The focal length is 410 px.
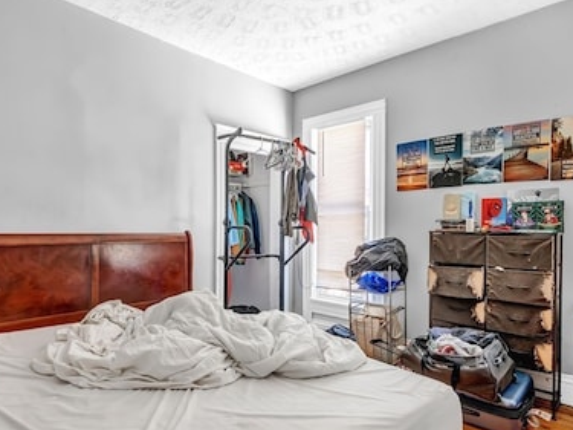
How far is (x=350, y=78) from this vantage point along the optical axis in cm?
388

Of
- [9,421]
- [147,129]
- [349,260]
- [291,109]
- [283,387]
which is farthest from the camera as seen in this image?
[291,109]

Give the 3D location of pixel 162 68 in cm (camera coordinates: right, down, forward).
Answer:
(-97, -113, 319)

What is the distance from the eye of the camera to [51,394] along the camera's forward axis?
1.42 meters

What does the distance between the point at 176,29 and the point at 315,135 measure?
1.68 meters

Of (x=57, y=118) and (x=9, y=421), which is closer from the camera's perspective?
(x=9, y=421)

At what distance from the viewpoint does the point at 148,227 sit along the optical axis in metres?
3.06

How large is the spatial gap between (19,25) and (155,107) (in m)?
0.96

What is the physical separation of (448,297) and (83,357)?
238cm

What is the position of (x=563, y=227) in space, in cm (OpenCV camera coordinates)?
(176, 8, 267)

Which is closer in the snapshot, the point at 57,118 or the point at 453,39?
the point at 57,118

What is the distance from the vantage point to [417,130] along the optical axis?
3392 mm

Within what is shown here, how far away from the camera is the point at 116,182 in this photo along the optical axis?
9.46 feet

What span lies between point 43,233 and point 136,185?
73cm

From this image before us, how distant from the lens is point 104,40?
284 centimetres

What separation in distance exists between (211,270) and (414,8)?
8.11 feet

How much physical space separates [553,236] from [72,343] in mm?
2690

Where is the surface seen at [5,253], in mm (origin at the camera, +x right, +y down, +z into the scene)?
(-1618, 221, 2283)

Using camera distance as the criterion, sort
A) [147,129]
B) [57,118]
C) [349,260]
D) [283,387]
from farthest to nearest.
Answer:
[349,260], [147,129], [57,118], [283,387]

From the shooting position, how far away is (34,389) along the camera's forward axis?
4.78 feet

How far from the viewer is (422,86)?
3.37m

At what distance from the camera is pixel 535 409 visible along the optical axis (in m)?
2.57

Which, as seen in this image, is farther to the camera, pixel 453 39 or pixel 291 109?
pixel 291 109
